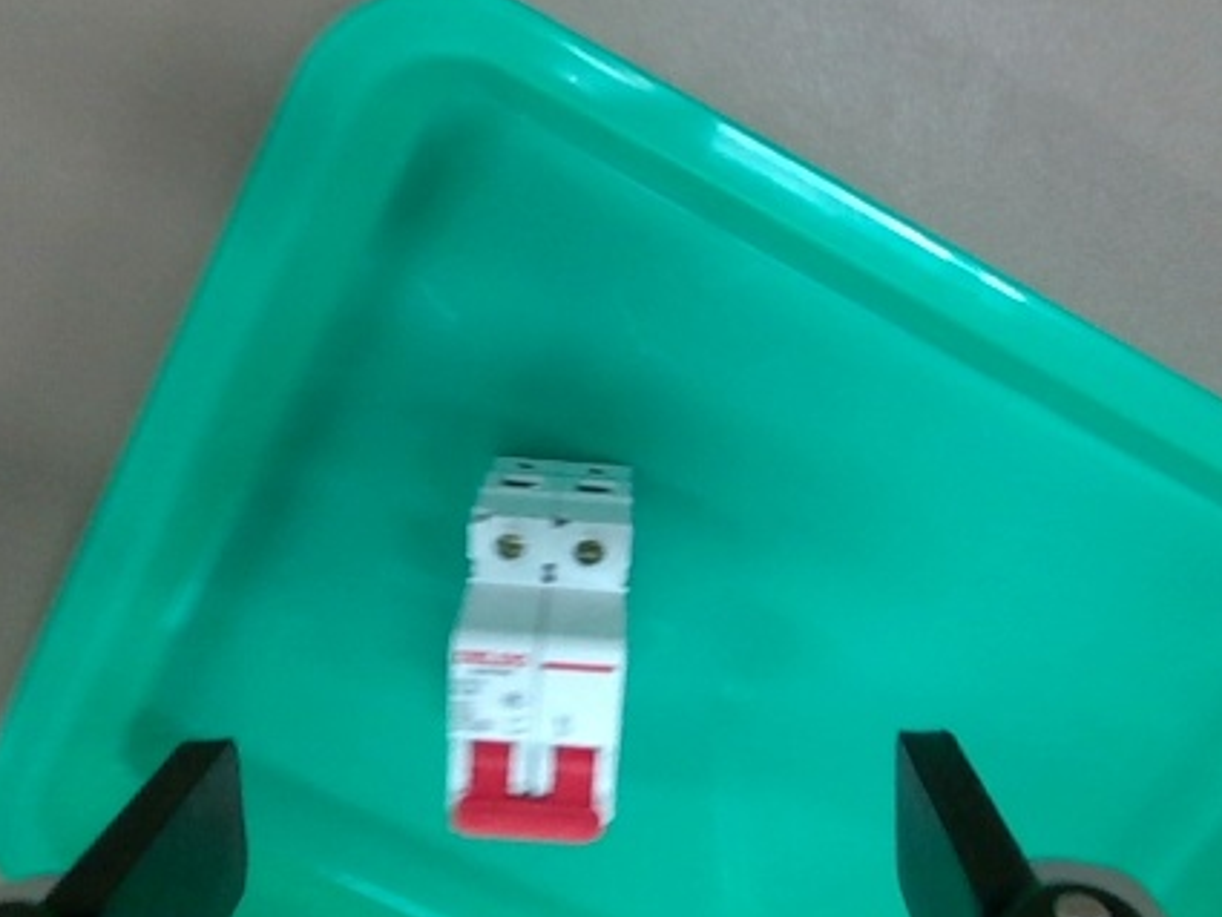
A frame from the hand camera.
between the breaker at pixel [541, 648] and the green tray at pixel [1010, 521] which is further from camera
green tray
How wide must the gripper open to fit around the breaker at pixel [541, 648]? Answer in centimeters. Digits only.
4
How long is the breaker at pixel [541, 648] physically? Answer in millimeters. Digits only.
88
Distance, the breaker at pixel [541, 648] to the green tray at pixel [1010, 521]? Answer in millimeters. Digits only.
132
